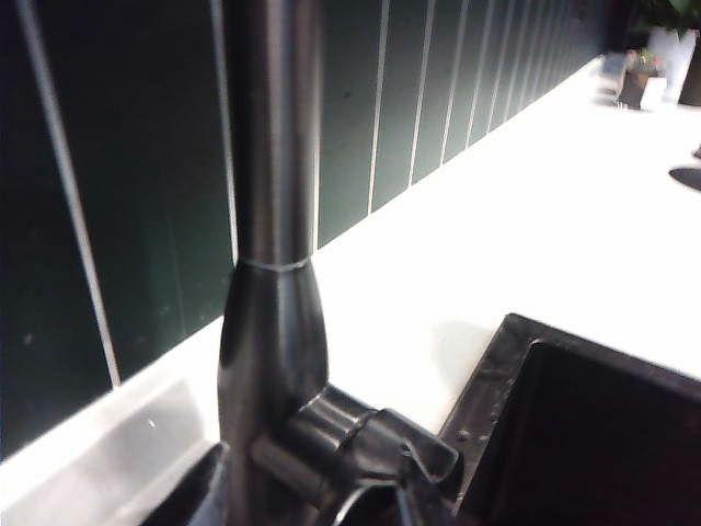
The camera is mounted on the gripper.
- Estimate depth: the point at (x=30, y=270).
- 17.2 cm
- Which of the point at (x=262, y=235) and the point at (x=90, y=273) is the camera farther from?
- the point at (x=90, y=273)
- Estimate, in the real 3D scene, the distance from the point at (x=50, y=319) to the point at (x=505, y=478).
- 36.3 cm
- How far from the camera would you say the point at (x=397, y=276) is?
- 42.9 cm
- I'd like the distance from the camera to the point at (x=505, y=478).
- 41.3 cm
- Depth estimate for the point at (x=50, y=319), please.
- 18.5 cm
